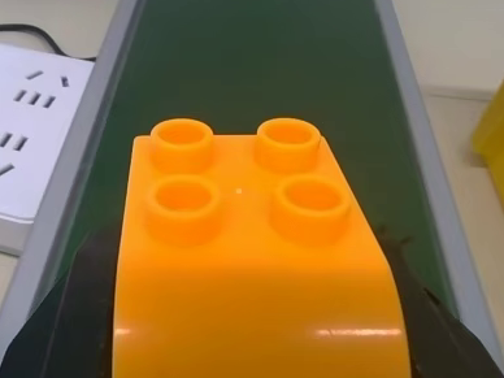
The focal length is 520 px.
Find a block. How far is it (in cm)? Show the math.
Location: (261, 361)
Edge pixels: (115, 307), (399, 305)
Span in the image = sqrt((399 - 115)^2 + (307 - 305)^2) = 284 px
Actual span: about 3.4 cm
Distance = focal length * actual span / span in the image = 520 * 3.4 / 284 = 6.2 cm
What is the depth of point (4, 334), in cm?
11.1
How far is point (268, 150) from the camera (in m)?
0.079
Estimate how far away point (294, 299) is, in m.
0.060
